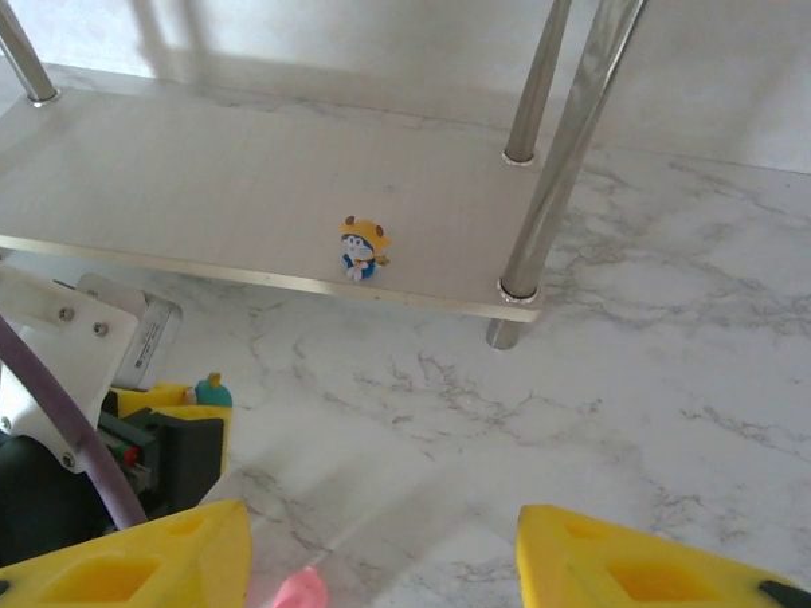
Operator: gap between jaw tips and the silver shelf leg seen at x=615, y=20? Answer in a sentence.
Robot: From the fingertips, the distance to the silver shelf leg seen at x=615, y=20 comes to 0.245 m.
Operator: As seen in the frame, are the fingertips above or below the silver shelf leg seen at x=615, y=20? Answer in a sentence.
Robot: In the frame, the fingertips are below the silver shelf leg seen at x=615, y=20.
